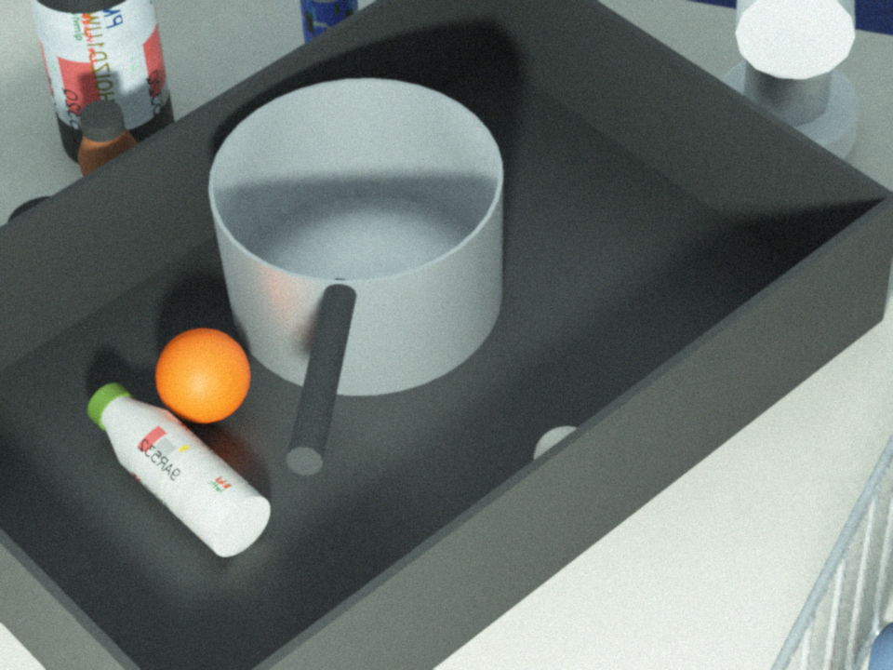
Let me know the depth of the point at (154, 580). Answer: about 1.50m
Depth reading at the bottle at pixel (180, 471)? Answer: about 1.50m
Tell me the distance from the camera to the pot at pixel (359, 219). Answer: about 1.71m
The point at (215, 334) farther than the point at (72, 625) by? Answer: about 0.21m
